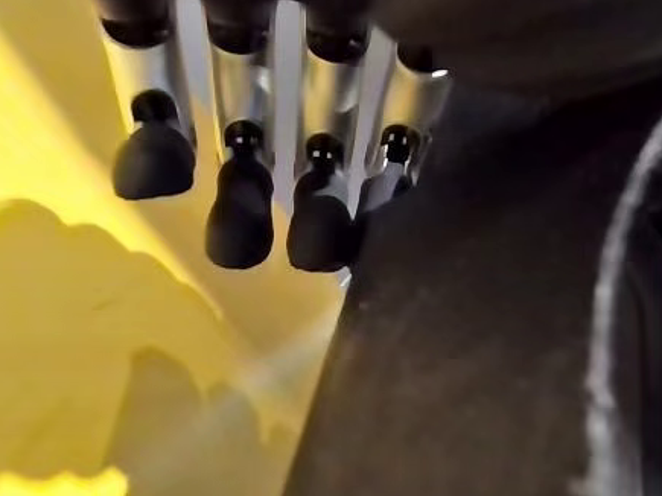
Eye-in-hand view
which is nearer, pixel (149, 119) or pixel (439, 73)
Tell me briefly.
Pixel (439, 73) is closest.
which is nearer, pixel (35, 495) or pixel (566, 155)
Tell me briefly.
Pixel (566, 155) is closest.
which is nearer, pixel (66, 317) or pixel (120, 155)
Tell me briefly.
Pixel (120, 155) is closest.
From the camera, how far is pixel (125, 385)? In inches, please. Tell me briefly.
It's about 6.1 in away.
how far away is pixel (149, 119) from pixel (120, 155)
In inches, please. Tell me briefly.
~0.4 in
